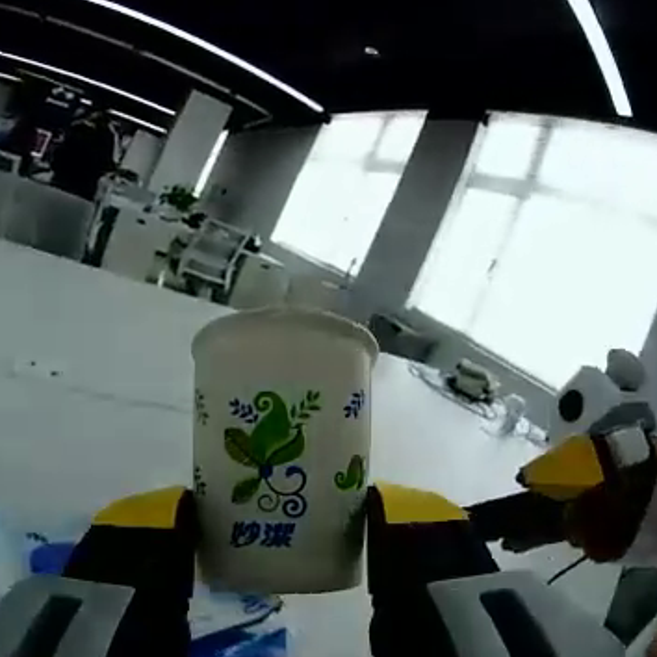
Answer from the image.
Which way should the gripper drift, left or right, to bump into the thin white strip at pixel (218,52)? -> left
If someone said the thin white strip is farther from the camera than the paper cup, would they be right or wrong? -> right
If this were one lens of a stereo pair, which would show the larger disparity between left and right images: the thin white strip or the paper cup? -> the paper cup
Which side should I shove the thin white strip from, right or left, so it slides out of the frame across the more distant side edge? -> left
